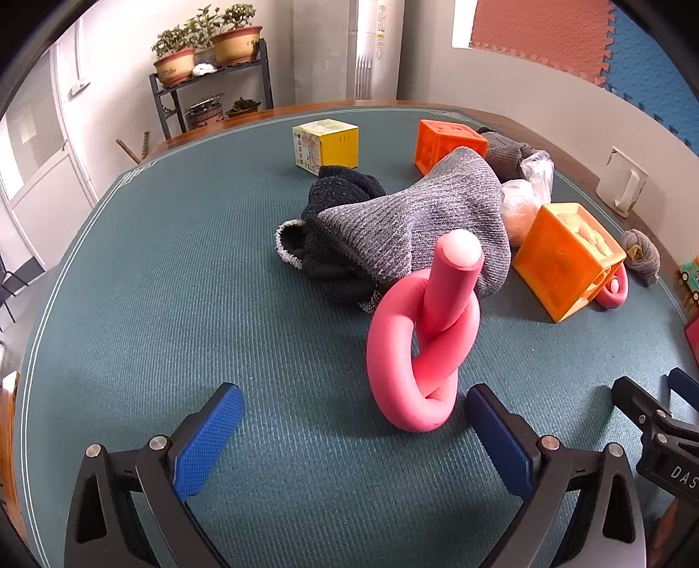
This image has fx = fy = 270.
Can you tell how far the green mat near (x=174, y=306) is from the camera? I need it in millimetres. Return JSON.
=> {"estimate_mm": 164}
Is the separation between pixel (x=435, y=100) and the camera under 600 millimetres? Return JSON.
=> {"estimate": false}
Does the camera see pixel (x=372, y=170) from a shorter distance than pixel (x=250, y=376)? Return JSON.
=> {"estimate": false}
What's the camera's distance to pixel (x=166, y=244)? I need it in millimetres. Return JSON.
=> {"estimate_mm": 204}
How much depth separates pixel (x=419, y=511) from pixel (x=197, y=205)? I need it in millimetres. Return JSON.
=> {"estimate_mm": 146}
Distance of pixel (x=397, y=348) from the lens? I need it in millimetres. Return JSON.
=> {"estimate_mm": 96}
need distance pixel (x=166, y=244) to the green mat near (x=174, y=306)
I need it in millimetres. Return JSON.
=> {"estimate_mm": 85}
